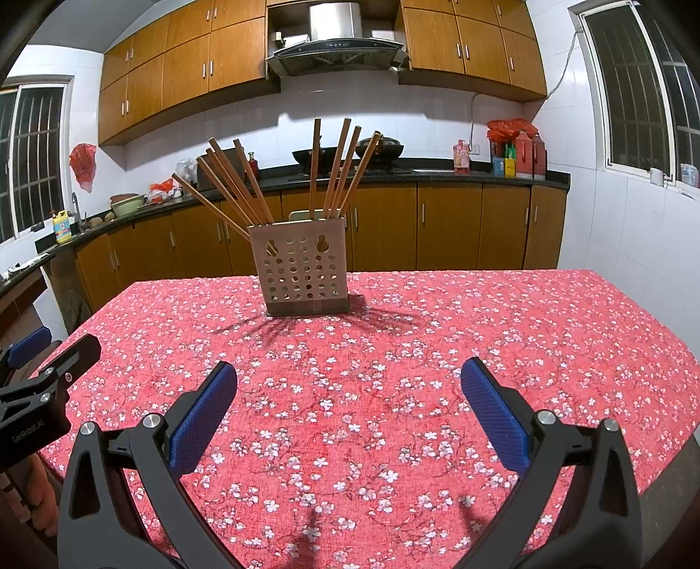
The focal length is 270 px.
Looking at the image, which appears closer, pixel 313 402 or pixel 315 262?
pixel 313 402

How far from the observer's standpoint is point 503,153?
1689mm

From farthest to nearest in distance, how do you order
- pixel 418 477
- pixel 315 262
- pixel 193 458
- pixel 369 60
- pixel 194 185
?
pixel 194 185, pixel 369 60, pixel 315 262, pixel 418 477, pixel 193 458

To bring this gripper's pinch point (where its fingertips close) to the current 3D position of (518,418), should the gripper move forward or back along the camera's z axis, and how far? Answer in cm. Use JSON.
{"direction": "back", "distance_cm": 6.4}

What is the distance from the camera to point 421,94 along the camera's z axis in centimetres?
163.0

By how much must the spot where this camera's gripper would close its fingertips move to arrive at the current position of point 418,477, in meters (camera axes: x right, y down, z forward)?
(0.054, 0.116, 0.039)

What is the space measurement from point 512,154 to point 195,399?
2254 millimetres

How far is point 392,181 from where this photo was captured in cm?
140.0

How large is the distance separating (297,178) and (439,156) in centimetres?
109.6

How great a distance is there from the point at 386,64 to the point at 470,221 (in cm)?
128.5

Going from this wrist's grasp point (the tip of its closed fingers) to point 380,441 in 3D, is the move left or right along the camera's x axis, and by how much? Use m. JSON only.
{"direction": "right", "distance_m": 0.026}

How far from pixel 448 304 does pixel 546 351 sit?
0.575 feet

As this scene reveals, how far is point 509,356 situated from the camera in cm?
28.1

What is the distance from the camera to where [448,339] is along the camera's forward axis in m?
0.329

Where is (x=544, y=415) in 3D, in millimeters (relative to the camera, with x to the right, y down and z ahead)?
(61, 41, 61)

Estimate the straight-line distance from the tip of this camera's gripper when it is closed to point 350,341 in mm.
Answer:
217

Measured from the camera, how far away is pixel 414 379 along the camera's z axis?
0.272 metres

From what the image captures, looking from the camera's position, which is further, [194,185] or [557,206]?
[194,185]

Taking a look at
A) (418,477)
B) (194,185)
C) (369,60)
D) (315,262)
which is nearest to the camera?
(418,477)

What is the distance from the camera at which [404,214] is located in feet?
4.845

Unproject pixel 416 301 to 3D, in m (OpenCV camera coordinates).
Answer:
(0.107, 0.027, 0.424)

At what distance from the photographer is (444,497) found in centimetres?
14.8

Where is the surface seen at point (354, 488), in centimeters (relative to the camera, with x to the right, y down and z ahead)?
(0.4, 15.7, 16.5)

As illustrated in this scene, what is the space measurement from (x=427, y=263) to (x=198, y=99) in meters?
1.940

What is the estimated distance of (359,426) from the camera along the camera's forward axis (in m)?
0.222

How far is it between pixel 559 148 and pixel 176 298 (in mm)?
2320

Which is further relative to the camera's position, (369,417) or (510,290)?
(510,290)
